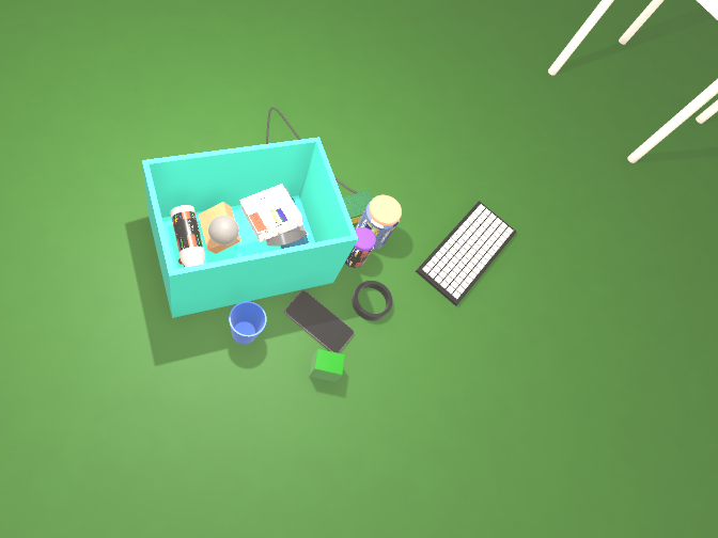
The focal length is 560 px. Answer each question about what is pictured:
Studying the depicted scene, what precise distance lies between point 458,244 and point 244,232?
0.547 metres

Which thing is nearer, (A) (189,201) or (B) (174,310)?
(B) (174,310)

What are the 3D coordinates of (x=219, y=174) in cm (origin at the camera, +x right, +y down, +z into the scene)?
(-30.5, -20.7, 120.6)

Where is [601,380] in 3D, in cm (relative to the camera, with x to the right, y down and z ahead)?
(58.9, 27.3, 142.0)

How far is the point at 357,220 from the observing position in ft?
4.629

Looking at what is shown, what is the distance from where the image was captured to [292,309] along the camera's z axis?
4.160 feet

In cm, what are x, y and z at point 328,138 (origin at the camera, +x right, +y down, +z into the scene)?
(-8.4, -35.6, 151.9)

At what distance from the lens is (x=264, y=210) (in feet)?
3.786

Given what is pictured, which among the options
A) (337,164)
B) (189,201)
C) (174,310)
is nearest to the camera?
(174,310)

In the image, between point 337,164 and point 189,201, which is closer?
point 189,201

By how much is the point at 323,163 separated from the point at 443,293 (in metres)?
0.443

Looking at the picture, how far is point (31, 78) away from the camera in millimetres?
1349

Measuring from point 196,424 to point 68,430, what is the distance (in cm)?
24.0

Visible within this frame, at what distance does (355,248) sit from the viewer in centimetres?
129.2

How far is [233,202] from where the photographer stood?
1330 millimetres

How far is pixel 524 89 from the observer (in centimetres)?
181.1

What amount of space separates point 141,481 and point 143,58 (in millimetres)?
1078

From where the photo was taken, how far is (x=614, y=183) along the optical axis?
1.734m

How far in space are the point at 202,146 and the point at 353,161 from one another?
1.302 feet

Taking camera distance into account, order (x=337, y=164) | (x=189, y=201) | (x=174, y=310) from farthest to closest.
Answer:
(x=337, y=164)
(x=189, y=201)
(x=174, y=310)

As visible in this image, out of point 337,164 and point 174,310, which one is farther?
point 337,164

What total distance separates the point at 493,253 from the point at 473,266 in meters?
0.073

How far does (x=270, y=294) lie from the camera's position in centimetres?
126.2
